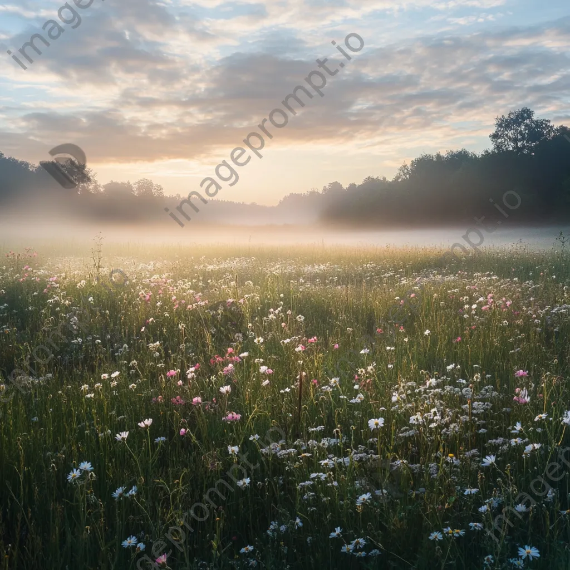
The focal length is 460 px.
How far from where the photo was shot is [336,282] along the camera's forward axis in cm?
995

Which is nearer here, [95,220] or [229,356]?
[229,356]

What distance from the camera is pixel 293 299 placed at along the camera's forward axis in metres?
7.55

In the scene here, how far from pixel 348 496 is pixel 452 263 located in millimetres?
10684

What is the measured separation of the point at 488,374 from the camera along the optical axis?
12.6 feet

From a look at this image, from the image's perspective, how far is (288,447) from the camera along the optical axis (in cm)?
288

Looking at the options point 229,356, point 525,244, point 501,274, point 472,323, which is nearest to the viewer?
point 229,356

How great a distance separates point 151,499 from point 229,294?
4.84m

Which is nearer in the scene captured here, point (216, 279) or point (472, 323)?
point (472, 323)

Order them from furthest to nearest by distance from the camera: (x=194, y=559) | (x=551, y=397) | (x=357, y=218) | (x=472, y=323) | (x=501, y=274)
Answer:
(x=357, y=218)
(x=501, y=274)
(x=472, y=323)
(x=551, y=397)
(x=194, y=559)

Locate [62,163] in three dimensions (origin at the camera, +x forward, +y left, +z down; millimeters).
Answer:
(46531, 22638, -12325)

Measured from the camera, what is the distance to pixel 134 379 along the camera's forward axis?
429 cm

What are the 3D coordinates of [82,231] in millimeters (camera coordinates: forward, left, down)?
(36750, 16313, -4274)

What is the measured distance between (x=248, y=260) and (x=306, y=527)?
1182 cm

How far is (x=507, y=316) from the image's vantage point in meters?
5.73

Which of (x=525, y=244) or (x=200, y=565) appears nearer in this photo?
(x=200, y=565)

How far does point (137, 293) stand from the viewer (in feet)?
24.6

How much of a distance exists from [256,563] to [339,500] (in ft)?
1.72

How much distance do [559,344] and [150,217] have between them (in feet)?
166

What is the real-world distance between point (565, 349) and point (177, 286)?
5.76 m

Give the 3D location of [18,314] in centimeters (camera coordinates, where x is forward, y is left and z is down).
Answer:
(709, 414, 45)

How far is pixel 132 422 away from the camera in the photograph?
3.28 m

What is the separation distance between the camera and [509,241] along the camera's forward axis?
16469 mm
